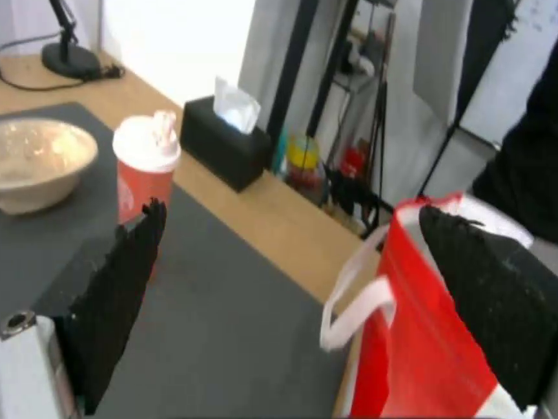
<question>Is the point at (453,157) or the point at (57,233) the nearer one?</question>
<answer>point at (57,233)</answer>
<question>Depth to the point at (210,411), please. Use m. Just the number.</question>
<answer>0.422</answer>
<question>What distance is the point at (356,191) from the camera at, in m? Just the number.</question>
<answer>2.482</answer>
<question>For this image, determine the depth of the point at (455,246). Use m. Just the number.</question>
<answer>0.108</answer>
<question>Which is closer to where the photo was taken from, the point at (547,408) or the point at (149,39)?</question>
<answer>point at (547,408)</answer>
